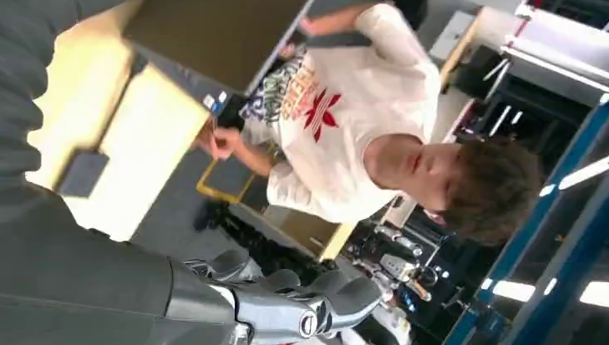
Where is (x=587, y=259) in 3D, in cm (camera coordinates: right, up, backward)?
(244.4, -75.4, -319.7)

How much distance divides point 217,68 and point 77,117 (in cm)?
25.5

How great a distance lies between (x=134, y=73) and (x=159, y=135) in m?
0.131

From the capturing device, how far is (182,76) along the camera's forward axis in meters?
0.542

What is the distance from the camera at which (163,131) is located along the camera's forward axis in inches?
23.05

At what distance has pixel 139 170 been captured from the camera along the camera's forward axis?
58.3 cm

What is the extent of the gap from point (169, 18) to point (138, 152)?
26.0 centimetres

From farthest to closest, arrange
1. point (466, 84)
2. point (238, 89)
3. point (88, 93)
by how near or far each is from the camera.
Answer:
1. point (466, 84)
2. point (88, 93)
3. point (238, 89)

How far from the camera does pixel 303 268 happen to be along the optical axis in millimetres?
2107

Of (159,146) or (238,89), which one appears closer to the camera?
(238,89)

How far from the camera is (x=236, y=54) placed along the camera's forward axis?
305 mm

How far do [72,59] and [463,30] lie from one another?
2.668 metres

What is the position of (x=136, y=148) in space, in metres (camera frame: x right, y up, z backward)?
(-0.264, 0.038, -0.555)

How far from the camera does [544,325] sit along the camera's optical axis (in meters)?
3.151

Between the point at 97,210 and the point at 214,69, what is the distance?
37.6cm

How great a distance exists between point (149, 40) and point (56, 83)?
133mm

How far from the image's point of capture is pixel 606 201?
3227 mm

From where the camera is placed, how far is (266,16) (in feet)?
1.003

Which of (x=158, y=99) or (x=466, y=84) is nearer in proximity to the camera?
(x=158, y=99)

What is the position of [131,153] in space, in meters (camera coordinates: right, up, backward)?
(-0.270, 0.030, -0.551)

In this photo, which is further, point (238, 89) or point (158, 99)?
point (158, 99)

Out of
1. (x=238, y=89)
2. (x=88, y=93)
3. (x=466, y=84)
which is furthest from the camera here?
(x=466, y=84)

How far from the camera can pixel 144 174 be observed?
0.600 m
